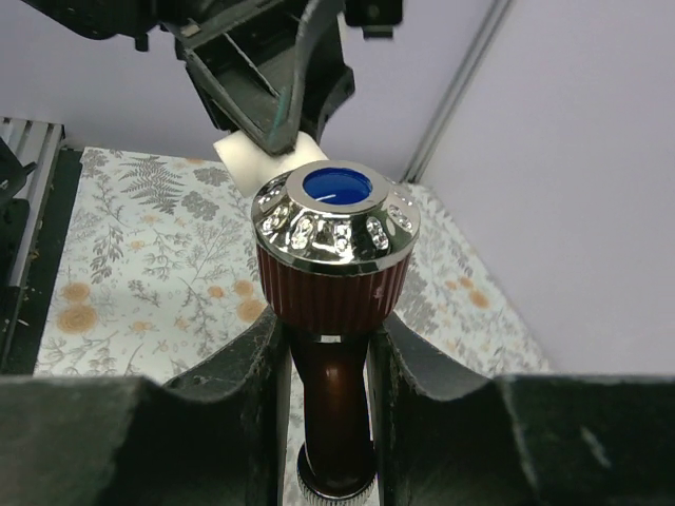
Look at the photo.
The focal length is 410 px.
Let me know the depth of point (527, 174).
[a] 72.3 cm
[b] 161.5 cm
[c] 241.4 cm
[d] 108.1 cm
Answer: a
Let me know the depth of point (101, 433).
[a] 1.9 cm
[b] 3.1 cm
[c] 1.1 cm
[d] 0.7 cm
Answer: b
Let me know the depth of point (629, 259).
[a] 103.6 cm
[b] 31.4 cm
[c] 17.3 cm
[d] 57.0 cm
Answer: d
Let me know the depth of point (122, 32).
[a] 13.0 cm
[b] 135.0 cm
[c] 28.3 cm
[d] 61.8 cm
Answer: c
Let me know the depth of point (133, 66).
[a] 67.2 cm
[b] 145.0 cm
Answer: a
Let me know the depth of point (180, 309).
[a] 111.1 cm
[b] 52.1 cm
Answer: b
